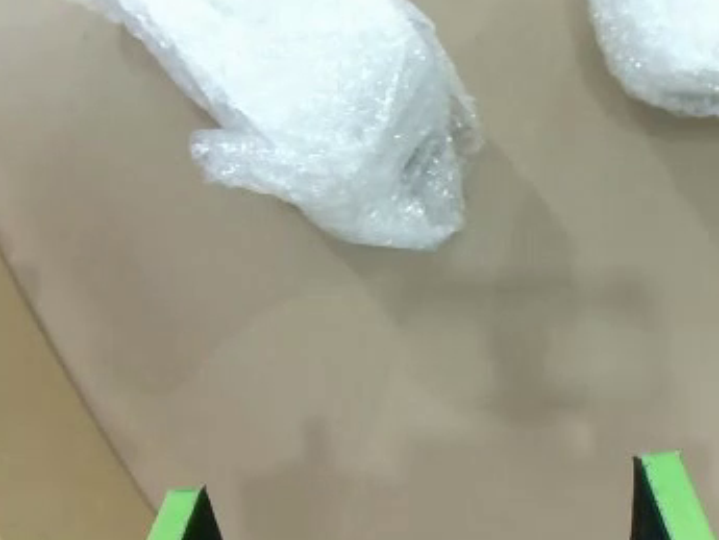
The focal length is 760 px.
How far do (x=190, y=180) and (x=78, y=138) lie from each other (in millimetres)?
57

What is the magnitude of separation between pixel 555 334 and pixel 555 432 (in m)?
0.032

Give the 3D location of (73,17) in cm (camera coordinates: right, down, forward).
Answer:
(-12.3, -10.7, 29.7)

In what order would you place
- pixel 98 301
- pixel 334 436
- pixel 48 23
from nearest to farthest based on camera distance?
pixel 334 436 → pixel 98 301 → pixel 48 23

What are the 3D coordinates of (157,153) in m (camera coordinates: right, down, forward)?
(-0.077, -0.044, 0.279)

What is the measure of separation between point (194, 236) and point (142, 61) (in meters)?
0.076

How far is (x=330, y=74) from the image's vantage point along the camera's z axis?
181 mm

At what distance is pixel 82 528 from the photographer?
8.63 inches

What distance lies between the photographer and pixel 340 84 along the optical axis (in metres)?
0.180

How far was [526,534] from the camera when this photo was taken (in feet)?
0.772

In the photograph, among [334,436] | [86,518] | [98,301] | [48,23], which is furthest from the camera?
[48,23]

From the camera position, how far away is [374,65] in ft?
0.589

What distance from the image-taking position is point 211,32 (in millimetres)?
190

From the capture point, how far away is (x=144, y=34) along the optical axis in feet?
0.664

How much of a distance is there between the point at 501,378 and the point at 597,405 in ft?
0.108

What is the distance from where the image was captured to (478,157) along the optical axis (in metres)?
0.251

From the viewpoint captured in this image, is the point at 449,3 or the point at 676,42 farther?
the point at 449,3

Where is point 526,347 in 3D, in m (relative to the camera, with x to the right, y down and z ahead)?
(0.054, 0.025, 0.242)

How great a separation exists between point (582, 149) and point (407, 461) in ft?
0.394

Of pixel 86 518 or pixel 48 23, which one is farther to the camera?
pixel 48 23

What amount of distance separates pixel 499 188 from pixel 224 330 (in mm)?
108

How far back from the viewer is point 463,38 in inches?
10.12

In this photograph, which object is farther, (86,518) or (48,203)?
(48,203)
